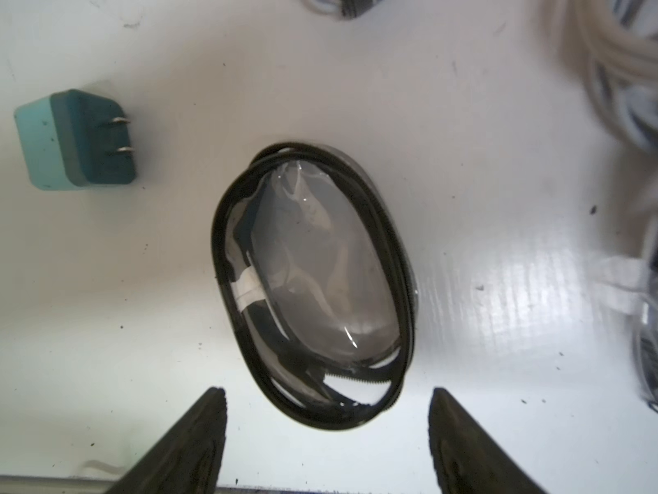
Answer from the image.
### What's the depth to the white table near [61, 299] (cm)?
The camera is 18.8 centimetres from the white table near [61, 299].

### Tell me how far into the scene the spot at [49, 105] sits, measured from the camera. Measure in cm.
Maybe 12.5 centimetres.

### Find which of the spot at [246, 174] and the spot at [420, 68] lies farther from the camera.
The spot at [246, 174] lies farther out.

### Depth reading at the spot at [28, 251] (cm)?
I'd say 18.8 centimetres.

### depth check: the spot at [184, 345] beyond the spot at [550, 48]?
yes

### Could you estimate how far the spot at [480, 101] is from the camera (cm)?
About 10.3 centimetres.

